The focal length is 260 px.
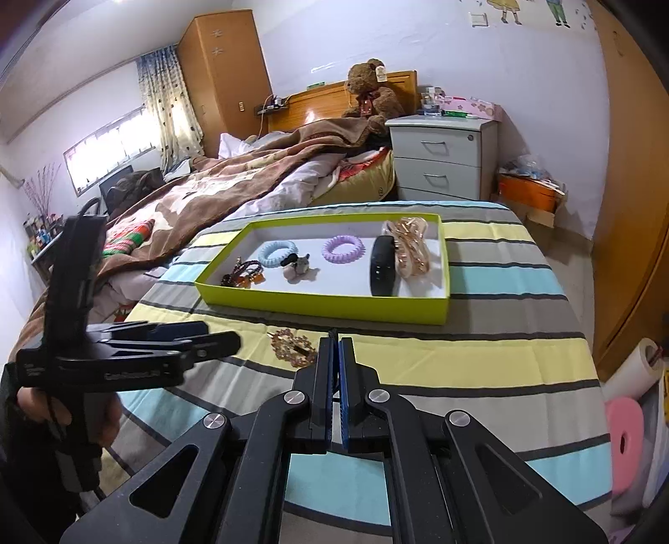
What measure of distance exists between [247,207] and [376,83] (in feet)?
3.006

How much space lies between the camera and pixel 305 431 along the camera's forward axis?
0.221ft

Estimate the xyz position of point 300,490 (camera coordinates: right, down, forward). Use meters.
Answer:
(-0.021, 0.135, 0.125)

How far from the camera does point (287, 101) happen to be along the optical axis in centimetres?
168.9

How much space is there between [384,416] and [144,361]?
0.415 feet

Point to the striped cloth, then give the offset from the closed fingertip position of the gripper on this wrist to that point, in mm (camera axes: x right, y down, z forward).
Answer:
(481, 356), offset (117, 23, 45)

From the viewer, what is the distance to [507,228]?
0.297 m

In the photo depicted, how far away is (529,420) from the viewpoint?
12.1cm

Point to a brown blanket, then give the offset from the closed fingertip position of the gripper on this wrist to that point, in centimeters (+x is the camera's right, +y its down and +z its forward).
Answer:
(234, 184), offset (-42.5, -45.5, 87.4)

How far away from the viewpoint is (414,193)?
1.037m

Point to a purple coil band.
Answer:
(342, 249)

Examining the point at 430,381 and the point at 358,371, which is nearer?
the point at 358,371

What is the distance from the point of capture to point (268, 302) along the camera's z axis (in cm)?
25.1

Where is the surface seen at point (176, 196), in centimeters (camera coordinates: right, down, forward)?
(-76.3, -41.4, 104.3)

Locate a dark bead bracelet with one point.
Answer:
(245, 272)

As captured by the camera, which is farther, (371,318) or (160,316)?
(160,316)

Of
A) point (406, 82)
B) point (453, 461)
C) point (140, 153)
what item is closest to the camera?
point (453, 461)

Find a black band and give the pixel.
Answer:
(383, 265)

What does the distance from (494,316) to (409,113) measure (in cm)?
130.8

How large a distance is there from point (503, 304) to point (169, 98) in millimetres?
3051

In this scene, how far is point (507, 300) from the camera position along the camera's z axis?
20.9 centimetres

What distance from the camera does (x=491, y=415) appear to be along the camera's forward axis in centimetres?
13.6

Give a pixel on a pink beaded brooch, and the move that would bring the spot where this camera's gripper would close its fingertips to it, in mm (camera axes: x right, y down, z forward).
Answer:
(293,347), offset (-36, 22, 91)
